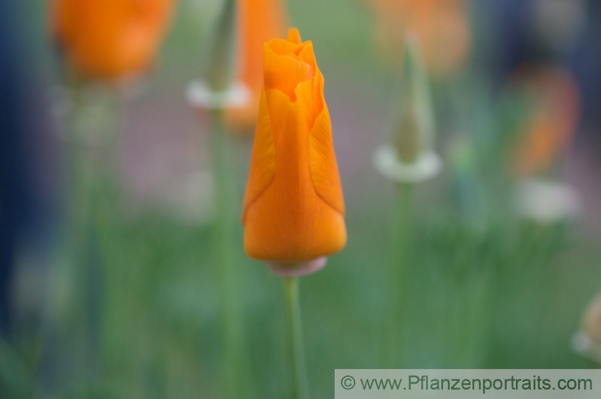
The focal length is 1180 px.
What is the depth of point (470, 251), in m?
0.210
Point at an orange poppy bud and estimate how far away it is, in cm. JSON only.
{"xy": [292, 164], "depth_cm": 15.4}
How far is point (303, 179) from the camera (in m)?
0.156
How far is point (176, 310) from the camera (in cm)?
25.3
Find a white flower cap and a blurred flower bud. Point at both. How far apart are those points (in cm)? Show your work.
White flower cap: pixel (405, 169), depth ≈ 19.3 cm
Blurred flower bud: pixel (411, 126), depth ≈ 19.0 cm
Gap in the image plane ≈ 0.7 cm
Depth gap = 19.3 - 19.0 = 0.3 cm
Total distance = √(gap in the image plane² + depth gap²) = √(0.7² + 0.3²) = 0.8 cm
